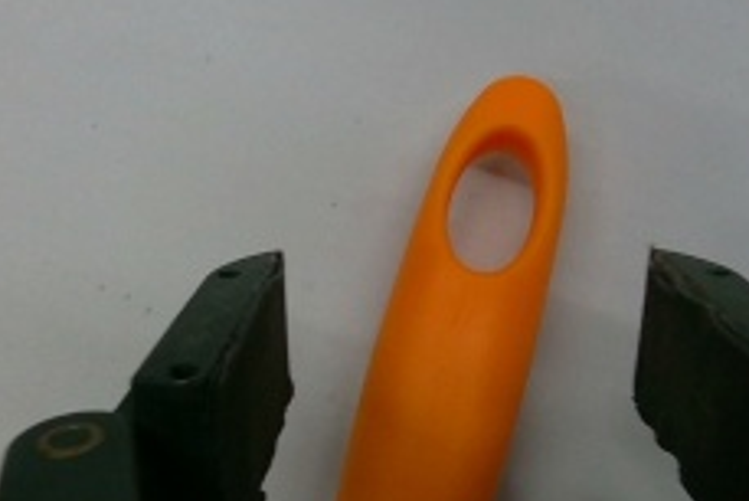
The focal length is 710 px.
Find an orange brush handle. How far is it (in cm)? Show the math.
Location: (459, 325)
Edges: (373, 350), (522, 389)
Size in the image = sqrt((522 - 373)^2 + (389 - 350)^2) = 154 px
Actual size ≈ 2.4 cm
Depth = focal length * actual size / size in the image = 710 * 2.4 / 154 = 11.1 cm
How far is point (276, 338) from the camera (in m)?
0.089
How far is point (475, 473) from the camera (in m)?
0.107
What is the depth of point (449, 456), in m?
0.106
